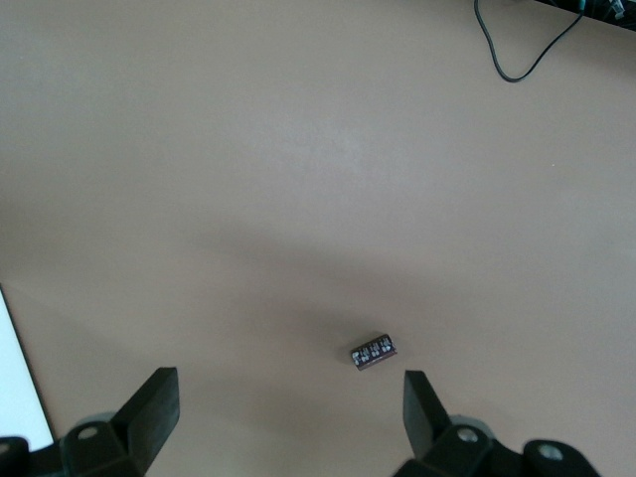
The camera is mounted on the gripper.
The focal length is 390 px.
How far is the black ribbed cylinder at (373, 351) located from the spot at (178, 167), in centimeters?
About 38.6 cm apart.
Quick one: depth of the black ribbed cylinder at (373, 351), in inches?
Around 21.8 in.
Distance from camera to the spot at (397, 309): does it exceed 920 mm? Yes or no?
No
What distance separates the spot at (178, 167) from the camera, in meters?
Maybe 0.554 m.
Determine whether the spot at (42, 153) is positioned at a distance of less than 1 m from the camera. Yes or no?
Yes
